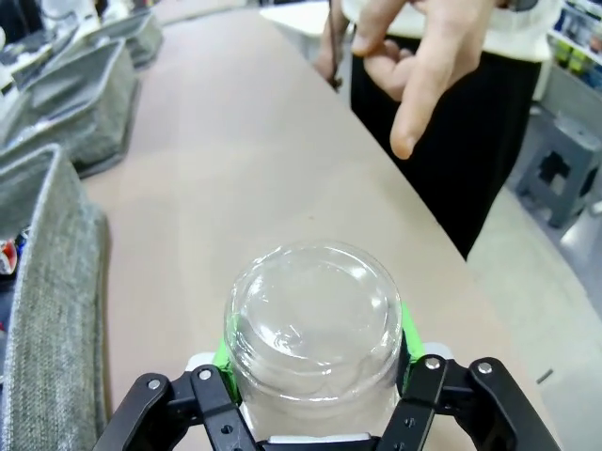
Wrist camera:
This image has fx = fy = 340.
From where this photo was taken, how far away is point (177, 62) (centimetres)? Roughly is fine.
about 59 cm
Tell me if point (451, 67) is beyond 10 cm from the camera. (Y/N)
Y
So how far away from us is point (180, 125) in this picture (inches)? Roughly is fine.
about 16 in
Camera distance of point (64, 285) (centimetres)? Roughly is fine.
about 18 cm
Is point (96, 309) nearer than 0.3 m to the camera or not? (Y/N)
Y
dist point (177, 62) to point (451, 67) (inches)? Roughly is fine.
about 23 in
